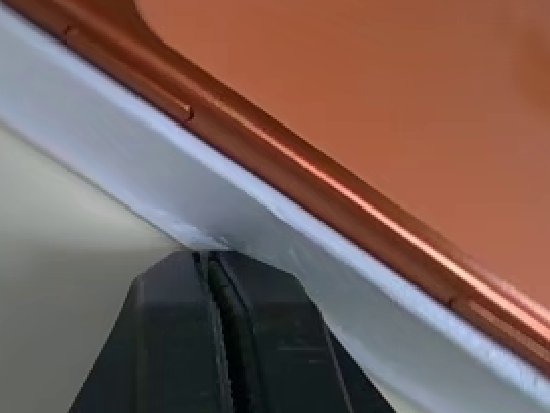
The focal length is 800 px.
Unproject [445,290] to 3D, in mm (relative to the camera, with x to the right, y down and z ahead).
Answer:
(18, 9, 92)

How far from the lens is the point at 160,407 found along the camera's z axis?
62 mm

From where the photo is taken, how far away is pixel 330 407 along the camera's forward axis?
65mm

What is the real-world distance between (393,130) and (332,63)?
0.40 inches

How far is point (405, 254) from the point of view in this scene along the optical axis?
3.56 inches

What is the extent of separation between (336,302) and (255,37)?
0.108 feet

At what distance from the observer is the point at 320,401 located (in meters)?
0.065

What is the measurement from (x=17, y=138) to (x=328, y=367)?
53mm

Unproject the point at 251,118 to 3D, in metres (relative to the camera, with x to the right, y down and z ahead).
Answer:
(-0.003, -0.009, 0.086)

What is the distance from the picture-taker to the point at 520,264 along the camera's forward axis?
0.308 ft

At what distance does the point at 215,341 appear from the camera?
2.73 inches

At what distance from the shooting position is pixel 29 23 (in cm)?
8.3

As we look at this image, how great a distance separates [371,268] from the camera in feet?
0.298

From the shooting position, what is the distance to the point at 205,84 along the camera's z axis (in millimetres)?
85

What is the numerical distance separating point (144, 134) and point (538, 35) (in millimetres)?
54

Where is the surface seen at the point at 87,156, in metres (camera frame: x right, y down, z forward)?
(-0.023, -0.006, 0.095)

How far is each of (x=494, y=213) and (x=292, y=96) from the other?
2.7 cm
